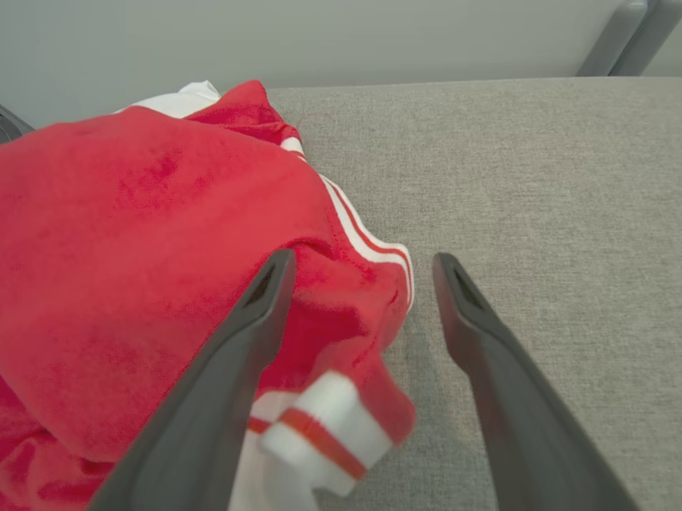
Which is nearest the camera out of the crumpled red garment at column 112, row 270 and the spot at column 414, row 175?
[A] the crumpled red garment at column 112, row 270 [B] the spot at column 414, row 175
A

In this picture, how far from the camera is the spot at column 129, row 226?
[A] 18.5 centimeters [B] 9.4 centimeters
B

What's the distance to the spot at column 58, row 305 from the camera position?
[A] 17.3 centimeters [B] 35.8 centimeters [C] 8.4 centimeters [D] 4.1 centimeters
C

